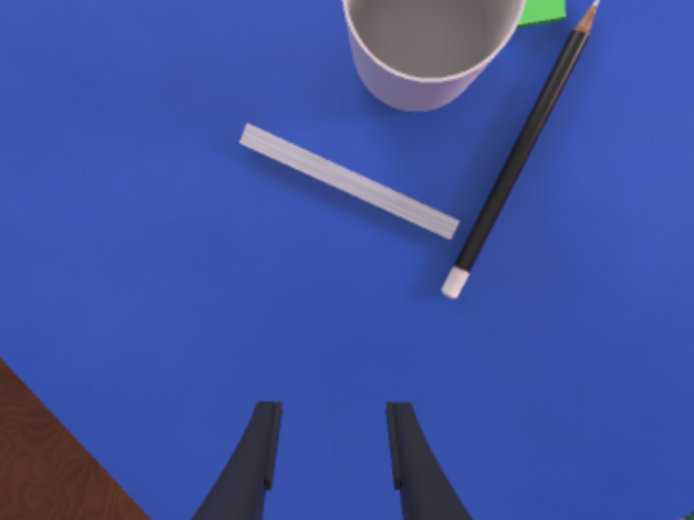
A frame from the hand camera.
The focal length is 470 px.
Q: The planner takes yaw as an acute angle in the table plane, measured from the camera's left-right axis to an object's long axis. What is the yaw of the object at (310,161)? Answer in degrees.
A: 24 deg
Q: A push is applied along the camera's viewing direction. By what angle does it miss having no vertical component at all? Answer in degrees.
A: 81 deg
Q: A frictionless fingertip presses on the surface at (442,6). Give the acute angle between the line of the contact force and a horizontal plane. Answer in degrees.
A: 90 deg
